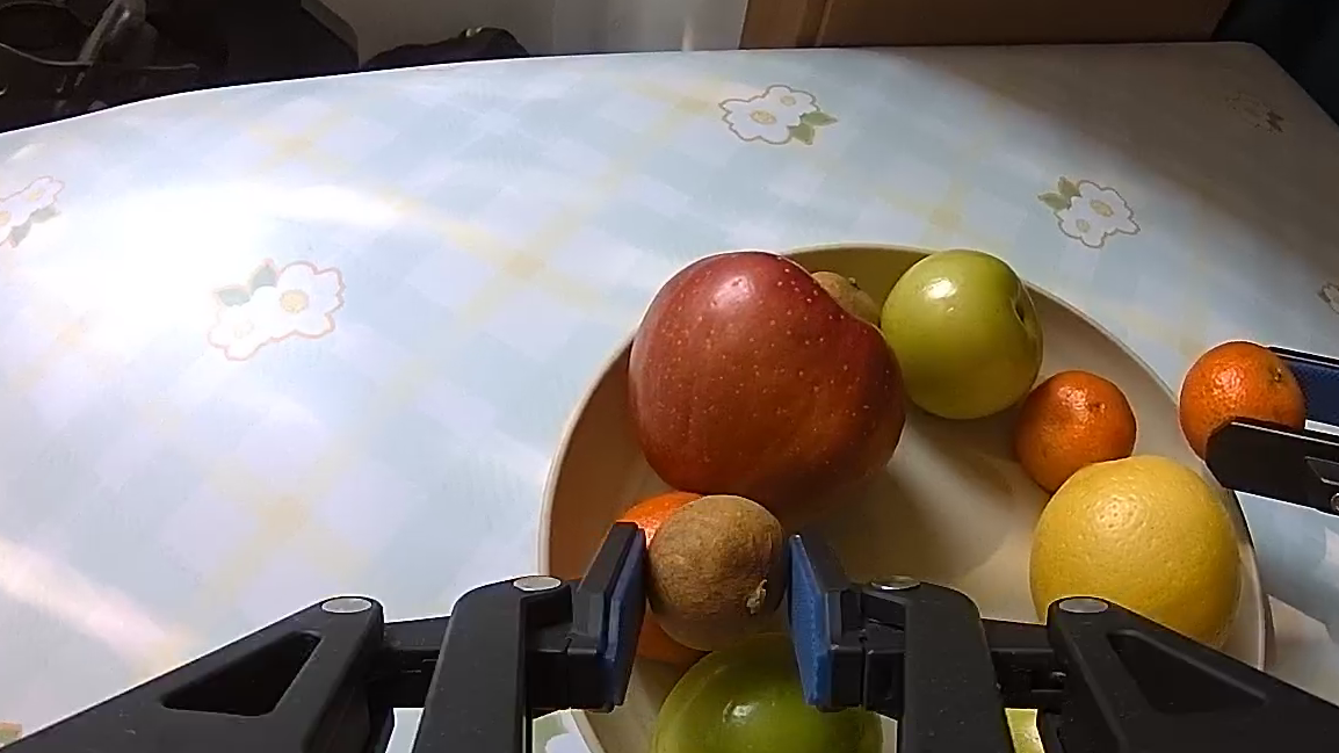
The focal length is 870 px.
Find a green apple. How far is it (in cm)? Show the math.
Pixel: (963, 332)
Opposite edges: (931, 253), (998, 413)
Size in pixels = √((998 - 931)² + (413 - 253)²) = 173 px
Actual size ≈ 4.9 cm
Depth = focal length · actual size / size in pixels = 870 · 4.9 / 173 = 24.6 cm
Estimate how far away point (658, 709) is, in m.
0.170
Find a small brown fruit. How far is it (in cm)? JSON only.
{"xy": [710, 572], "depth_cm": 13.7}
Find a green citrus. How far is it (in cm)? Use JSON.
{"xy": [750, 715], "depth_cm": 15.0}
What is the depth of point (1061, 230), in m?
0.324
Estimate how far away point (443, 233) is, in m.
0.274
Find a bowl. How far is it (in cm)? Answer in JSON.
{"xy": [587, 437], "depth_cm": 20.7}
